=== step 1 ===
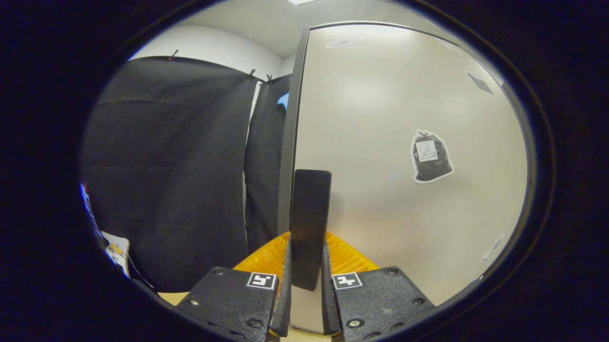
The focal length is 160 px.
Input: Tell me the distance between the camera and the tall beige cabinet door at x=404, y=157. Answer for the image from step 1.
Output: 115 mm.
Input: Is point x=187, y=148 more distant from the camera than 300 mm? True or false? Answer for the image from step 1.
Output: True.
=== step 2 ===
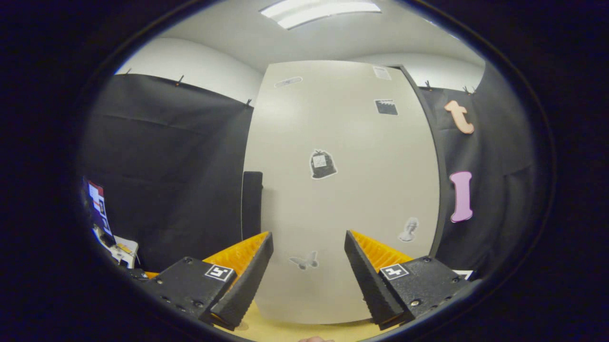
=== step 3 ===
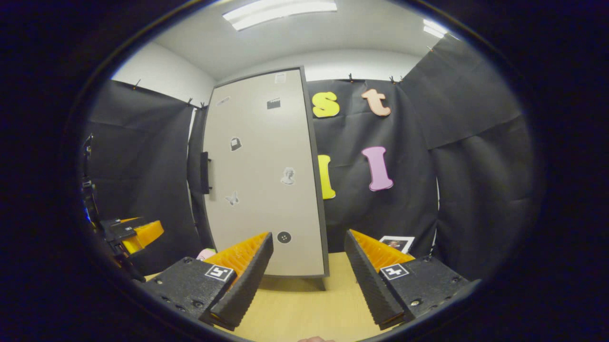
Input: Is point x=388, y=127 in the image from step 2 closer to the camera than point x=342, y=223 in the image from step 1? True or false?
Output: False.
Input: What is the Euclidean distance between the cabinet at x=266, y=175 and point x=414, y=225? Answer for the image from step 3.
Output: 1116 mm.
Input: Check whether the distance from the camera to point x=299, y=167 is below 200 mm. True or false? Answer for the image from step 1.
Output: True.
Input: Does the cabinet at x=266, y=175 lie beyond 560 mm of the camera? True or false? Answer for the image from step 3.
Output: False.
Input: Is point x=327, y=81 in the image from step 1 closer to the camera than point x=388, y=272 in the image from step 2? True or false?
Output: False.
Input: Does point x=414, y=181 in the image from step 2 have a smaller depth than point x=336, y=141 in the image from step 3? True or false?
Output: True.
